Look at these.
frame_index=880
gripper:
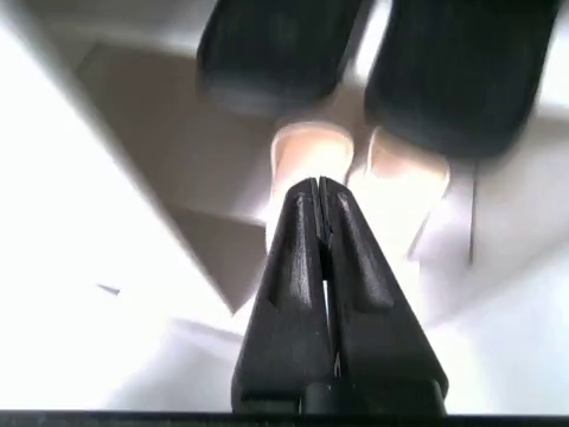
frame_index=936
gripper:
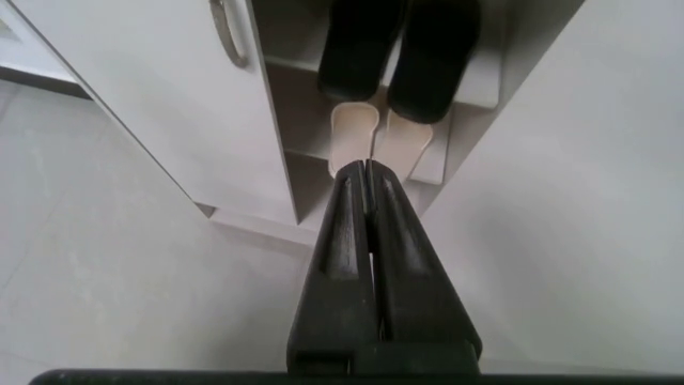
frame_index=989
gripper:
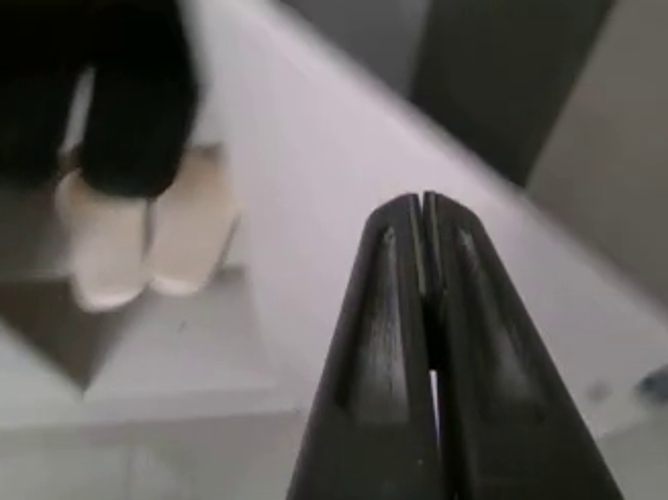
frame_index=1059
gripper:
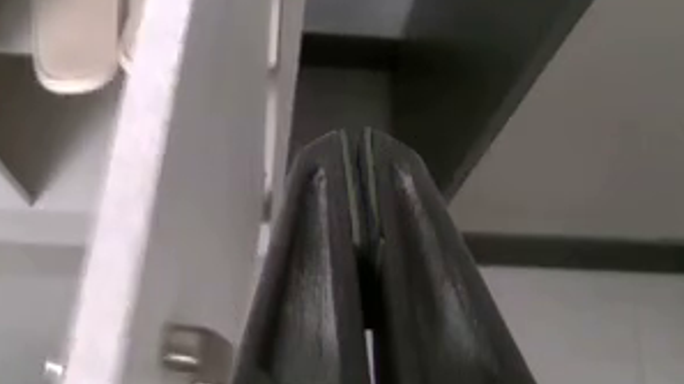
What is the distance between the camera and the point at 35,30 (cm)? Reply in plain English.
The depth is 64.3cm.
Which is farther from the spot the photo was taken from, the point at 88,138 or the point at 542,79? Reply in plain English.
The farther one is the point at 88,138.
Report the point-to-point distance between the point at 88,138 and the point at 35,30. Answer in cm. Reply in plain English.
I get 22.7cm.
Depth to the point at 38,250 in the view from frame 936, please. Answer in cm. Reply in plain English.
Roughly 94.5cm from the viewpoint.
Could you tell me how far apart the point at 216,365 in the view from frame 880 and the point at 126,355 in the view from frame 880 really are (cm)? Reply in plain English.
Best guess: 17.0cm.
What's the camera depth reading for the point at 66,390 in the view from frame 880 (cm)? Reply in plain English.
Looks like 69.7cm.
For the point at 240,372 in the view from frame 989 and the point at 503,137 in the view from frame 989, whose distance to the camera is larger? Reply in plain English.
My answer is the point at 240,372 in the view from frame 989.
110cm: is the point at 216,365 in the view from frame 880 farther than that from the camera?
No
